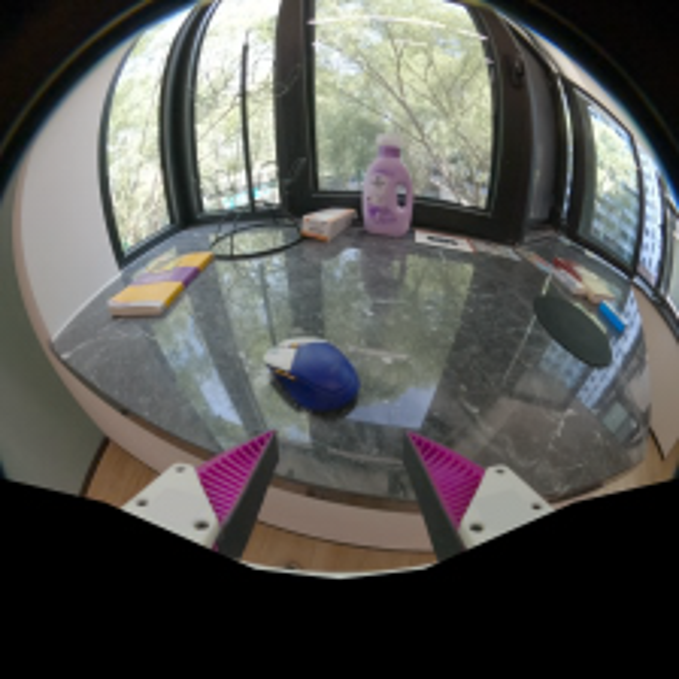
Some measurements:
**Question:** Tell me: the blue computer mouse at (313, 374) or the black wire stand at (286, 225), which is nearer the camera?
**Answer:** the blue computer mouse

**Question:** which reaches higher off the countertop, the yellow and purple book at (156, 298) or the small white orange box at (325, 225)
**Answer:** the small white orange box

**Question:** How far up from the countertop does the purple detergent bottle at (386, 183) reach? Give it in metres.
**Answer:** 0.250 meters

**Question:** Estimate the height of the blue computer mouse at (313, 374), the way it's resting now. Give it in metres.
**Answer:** 0.041 meters

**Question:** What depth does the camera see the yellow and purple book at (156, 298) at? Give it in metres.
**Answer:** 0.395 meters

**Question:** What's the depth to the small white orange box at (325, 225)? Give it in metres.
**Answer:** 0.581 meters

